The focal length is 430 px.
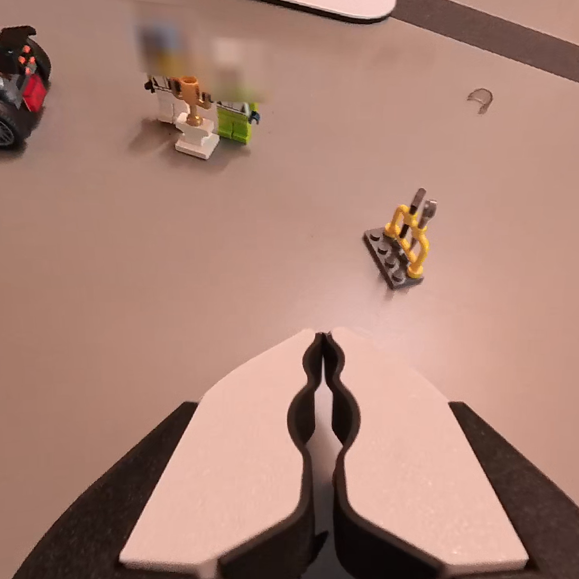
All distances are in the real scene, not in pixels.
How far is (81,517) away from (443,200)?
0.213 metres

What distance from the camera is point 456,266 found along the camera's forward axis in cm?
20.3

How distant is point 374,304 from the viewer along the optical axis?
0.186m

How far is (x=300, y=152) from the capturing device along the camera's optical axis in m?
0.238

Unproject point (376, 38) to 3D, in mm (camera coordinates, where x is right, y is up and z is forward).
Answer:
(59, 157, 305)

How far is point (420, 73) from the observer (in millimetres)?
288

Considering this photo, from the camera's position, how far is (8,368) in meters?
0.160

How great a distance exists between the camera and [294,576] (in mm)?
68

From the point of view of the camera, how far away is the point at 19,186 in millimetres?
210

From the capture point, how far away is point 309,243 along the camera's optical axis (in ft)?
0.668

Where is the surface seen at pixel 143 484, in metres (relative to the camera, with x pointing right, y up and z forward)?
(-0.026, -0.035, 0.074)

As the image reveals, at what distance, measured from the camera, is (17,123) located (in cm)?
21.2

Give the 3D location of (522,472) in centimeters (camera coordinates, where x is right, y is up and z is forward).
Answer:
(4.3, -3.4, 7.1)
